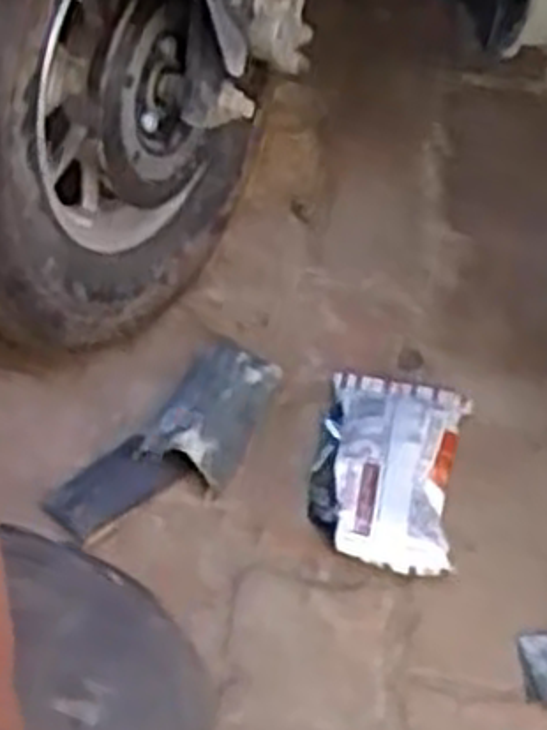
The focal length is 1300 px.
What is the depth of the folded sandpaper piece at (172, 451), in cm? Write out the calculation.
Edges: (80, 544), (273, 363)
Real size ≈ 20.5 cm
Size in the image = √((273 − 80)² + (544 − 363)²) = 265 px
Depth = focal length × real size ÷ size in the image = 1300 × 20.5 ÷ 265 = 100.6 cm
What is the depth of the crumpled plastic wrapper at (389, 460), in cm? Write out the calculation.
Edges: (411, 381), (380, 567)
Real size ≈ 14.4 cm
Size in the image = √((411 − 380)² + (567 − 381)²) = 189 px
Depth = focal length × real size ÷ size in the image = 1300 × 14.4 ÷ 189 = 99.0 cm
